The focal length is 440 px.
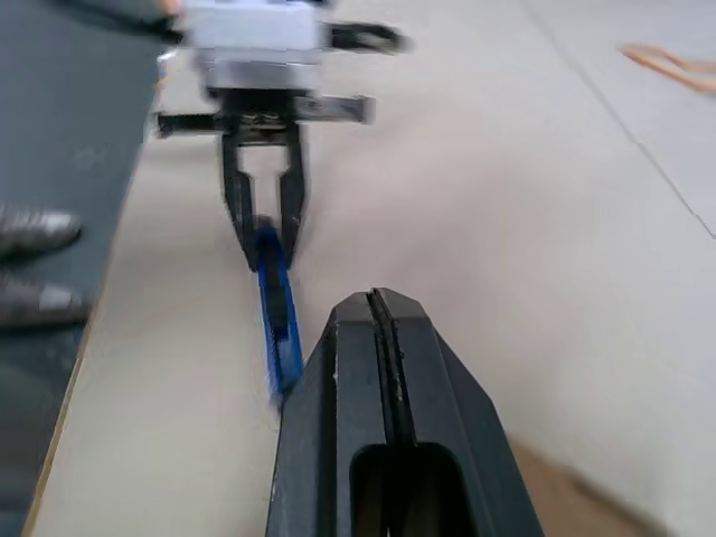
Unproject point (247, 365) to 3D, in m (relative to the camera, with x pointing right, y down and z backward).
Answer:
(-0.046, 0.045, -0.198)

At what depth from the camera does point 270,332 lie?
0.663ft

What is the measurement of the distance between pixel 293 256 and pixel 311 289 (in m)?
0.02

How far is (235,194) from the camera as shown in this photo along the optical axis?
224 mm

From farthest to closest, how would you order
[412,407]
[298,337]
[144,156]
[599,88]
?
[599,88]
[144,156]
[298,337]
[412,407]

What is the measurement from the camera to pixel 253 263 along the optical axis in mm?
229

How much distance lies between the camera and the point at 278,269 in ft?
0.74

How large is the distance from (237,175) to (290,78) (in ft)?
0.18

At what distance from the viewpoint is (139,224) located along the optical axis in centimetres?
24.5

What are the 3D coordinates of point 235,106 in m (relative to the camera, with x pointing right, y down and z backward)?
(-0.057, -0.080, -0.221)

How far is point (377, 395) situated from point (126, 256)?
8.30 inches

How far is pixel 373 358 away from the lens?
2.68 inches

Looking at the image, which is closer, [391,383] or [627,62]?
[391,383]

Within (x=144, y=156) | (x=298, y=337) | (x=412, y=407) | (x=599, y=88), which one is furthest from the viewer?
(x=599, y=88)

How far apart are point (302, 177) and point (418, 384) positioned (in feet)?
0.60

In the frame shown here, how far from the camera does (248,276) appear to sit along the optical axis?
0.23 meters

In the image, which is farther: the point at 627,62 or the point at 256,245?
the point at 627,62

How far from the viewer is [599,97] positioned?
1.261ft

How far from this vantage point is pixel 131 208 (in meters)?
0.25

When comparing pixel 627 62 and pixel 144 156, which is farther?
pixel 627 62

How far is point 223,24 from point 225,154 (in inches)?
3.56

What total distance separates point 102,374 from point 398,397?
0.18 m

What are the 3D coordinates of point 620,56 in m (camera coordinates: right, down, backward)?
(0.277, -0.214, -0.440)
